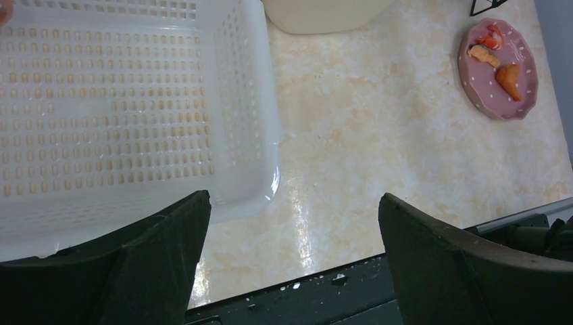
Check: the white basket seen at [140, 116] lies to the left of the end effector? Yes
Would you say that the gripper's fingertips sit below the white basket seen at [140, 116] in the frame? Yes
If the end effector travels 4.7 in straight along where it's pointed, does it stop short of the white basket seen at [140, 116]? Yes
